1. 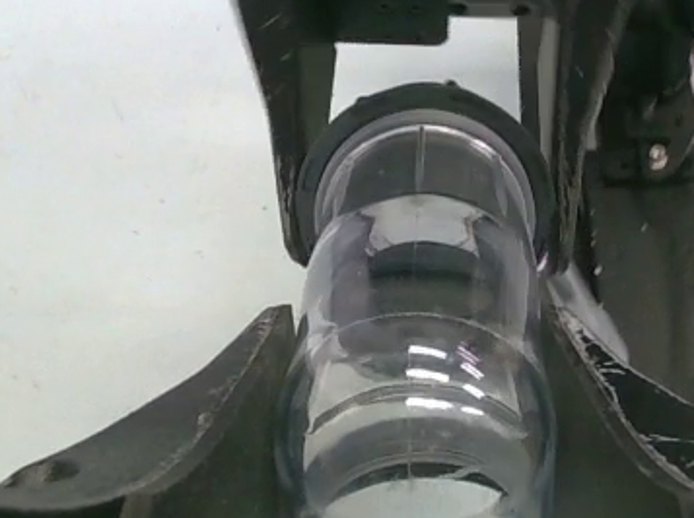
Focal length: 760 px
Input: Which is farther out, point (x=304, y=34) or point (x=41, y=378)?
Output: Point (x=41, y=378) is farther.
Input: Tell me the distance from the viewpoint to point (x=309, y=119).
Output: Around 20.2 centimetres.
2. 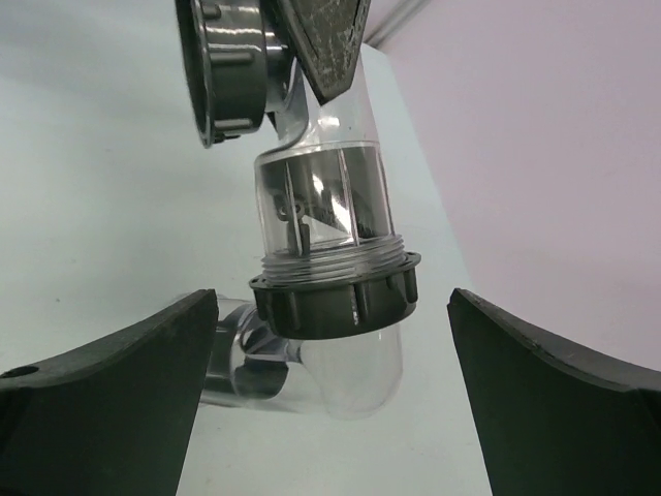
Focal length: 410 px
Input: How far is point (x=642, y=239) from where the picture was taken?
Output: Approximately 58.0 centimetres.
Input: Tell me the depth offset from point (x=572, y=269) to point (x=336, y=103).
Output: Something like -50.5 centimetres.
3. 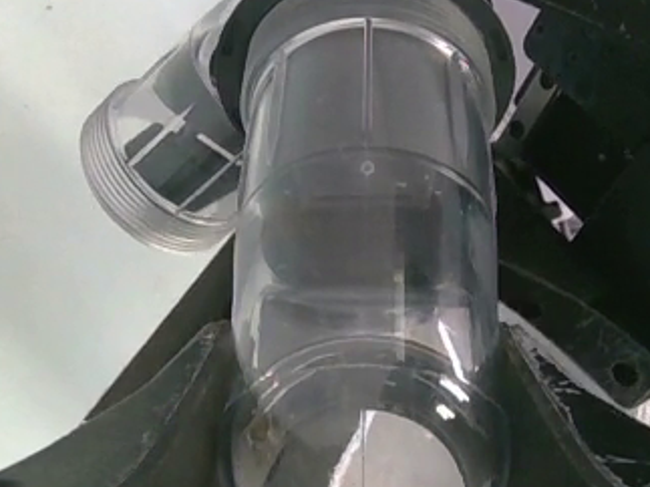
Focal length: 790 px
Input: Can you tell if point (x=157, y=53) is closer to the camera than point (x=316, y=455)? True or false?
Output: False
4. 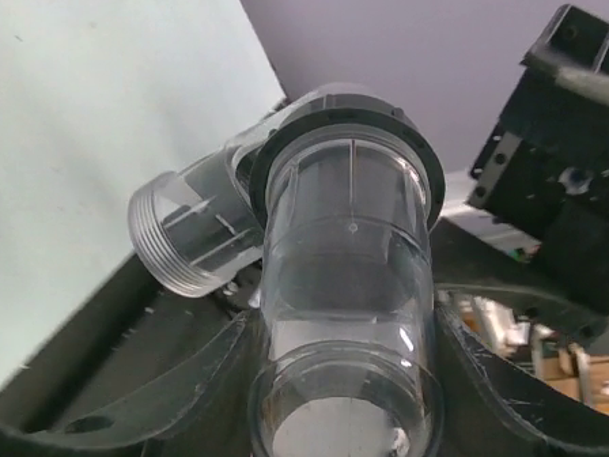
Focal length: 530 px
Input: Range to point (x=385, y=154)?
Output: 16.7 centimetres or so.
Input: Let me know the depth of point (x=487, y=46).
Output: 68.9 centimetres or so.
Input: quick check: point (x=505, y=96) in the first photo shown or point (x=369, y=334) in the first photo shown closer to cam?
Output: Pretty sure it's point (x=369, y=334) in the first photo shown.
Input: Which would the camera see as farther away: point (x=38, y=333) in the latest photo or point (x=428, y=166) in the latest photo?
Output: Point (x=38, y=333) in the latest photo, I'd say.
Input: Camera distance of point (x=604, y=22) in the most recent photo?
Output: I'd estimate 16.9 centimetres.
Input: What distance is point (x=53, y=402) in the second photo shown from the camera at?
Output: Point (x=53, y=402) in the second photo shown sits about 6.4 centimetres away.
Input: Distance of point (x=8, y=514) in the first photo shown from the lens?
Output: Its depth is about 4.5 centimetres.
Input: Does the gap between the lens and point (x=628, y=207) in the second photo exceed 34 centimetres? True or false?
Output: True
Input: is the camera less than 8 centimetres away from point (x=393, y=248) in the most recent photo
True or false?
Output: False
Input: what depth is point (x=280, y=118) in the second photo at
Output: That's 14.9 centimetres.
